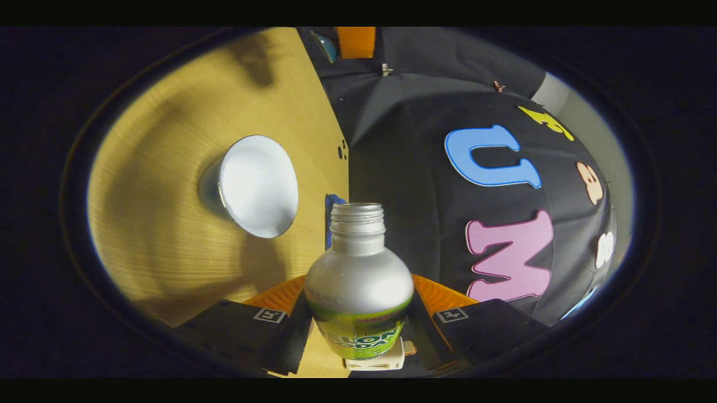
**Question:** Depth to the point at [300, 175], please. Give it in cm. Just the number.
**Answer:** 26.5

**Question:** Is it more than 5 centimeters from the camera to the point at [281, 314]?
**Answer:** yes

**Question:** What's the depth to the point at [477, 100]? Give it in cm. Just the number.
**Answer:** 46.1

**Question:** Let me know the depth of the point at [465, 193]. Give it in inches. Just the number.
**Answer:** 17.6

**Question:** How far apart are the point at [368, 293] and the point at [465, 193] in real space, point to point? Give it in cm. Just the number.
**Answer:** 47.5

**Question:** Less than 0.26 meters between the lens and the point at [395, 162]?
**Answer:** no

